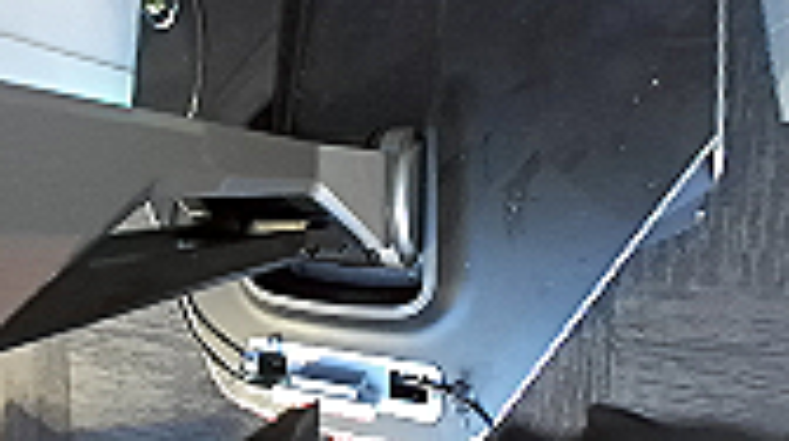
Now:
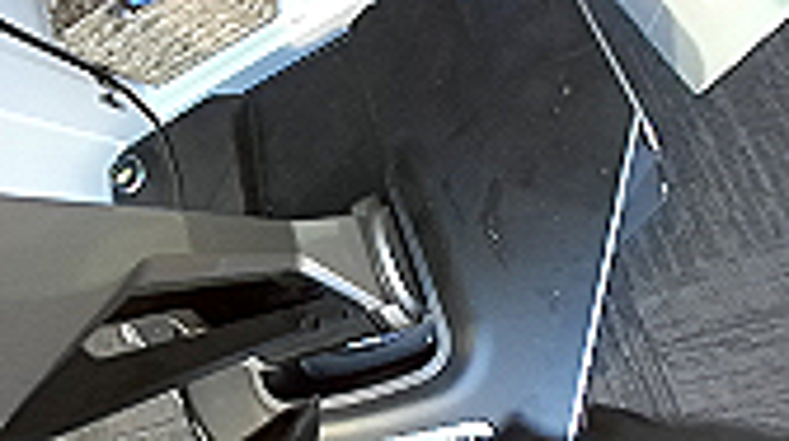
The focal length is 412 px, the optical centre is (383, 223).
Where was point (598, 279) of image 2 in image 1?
[594, 287]
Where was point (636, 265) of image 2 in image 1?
[631, 266]
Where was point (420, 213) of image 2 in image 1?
[449, 161]
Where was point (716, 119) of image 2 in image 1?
[785, 153]
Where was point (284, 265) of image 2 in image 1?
[298, 190]
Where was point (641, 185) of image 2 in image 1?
[680, 209]
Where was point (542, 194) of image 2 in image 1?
[578, 185]
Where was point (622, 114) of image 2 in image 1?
[701, 131]
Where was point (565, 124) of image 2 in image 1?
[636, 120]
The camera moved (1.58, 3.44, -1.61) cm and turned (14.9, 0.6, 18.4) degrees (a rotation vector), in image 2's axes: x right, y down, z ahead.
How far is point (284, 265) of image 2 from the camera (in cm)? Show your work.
In image 1: (298, 190)
Lens distortion: small
With the camera's turn undone = (298, 190) rotated by (-14.9, -0.6, -18.4) degrees = (303, 326)
Parallax in y = 326 - 265 = 61 px
Pixels from centre = 326 - 223 = 103 px
Depth = (focal length * move down - pixels from centre * move ahead) / parallax = (412 * 3.44 - 103 * (-1.61)) / 61 = (1417.28 - (-165.83)) / 61 = 1583.11 / 61 = 26.0 cm
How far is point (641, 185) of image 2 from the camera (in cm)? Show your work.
In image 1: (680, 209)
Lens distortion: small
With the camera's turn undone = (680, 209) rotated by (-14.9, -0.6, -18.4) degrees = (670, 223)
Parallax in y = 223 - 185 = 38 px
Pixels from centre = 223 - 223 = 0 px
Depth = (focal length * move down - pixels from centre * move ahead) / parallax = (412 * 3.44 - 0 * (-1.61)) / 38 = (1417.28 - 0) / 38 = 1417.28 / 38 = 37.3 cm
